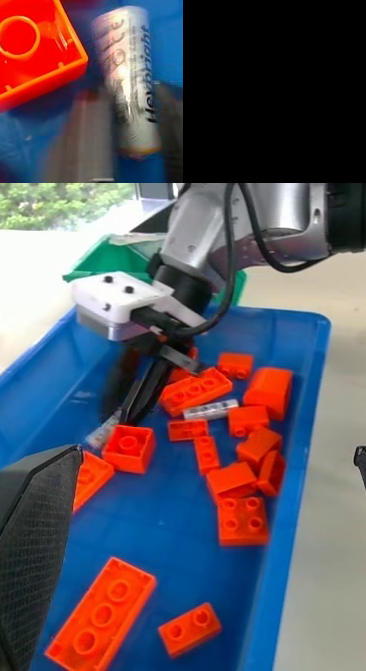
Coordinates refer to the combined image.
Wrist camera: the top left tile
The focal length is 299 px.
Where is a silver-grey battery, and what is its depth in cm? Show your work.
Position in the image: (123, 53)
Opposite edges: (118, 8), (139, 157)
Size in the image = sqrt((139 - 118)^2 + (157 - 8)^2) = 150 px
Real size ≈ 5.3 cm
Distance from the camera = focal length * real size / size in the image = 299 * 5.3 / 150 = 10.6 cm
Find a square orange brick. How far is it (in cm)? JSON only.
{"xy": [15, 49], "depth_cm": 11.2}
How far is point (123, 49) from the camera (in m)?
0.104
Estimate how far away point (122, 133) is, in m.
0.092
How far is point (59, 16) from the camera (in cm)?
10.3
